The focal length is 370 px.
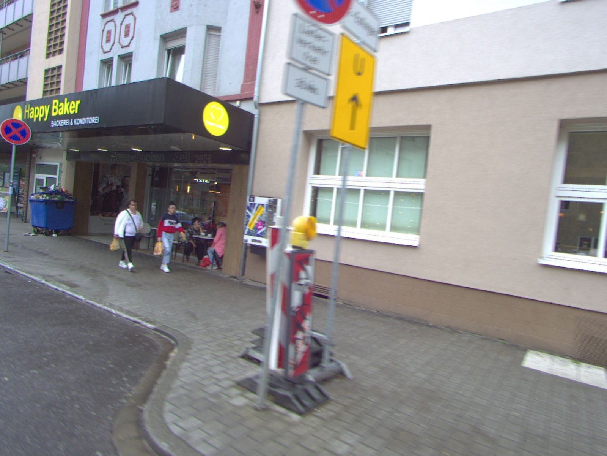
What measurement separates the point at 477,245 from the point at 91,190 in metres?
14.1

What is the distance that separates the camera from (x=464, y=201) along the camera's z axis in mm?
5921

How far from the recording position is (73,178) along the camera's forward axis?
1425cm

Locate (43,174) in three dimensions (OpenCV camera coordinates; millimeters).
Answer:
(-11253, -2208, 17147)

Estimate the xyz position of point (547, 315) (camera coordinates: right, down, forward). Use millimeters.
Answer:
(3543, 1218, 5168)

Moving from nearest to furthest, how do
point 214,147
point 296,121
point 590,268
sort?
point 296,121
point 590,268
point 214,147

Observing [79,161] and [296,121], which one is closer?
[296,121]

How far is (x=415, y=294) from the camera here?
6.35 m

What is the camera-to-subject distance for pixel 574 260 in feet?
17.3

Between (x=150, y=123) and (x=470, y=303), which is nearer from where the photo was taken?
(x=470, y=303)

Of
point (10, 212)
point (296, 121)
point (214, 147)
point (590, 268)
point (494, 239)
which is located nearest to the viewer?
point (296, 121)

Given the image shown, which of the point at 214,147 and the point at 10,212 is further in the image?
the point at 10,212

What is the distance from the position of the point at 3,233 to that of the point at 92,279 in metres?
8.55

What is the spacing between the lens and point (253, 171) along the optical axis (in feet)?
28.5

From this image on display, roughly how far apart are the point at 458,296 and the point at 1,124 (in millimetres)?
10895

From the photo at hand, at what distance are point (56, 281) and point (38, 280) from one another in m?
0.30

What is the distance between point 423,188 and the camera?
264 inches

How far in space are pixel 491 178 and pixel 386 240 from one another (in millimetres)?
1993

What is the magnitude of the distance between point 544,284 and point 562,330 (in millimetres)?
648

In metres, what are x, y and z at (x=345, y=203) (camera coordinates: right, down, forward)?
(0.89, -0.50, 7.86)

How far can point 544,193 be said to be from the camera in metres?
5.26

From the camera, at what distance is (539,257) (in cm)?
526

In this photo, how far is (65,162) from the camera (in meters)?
14.7
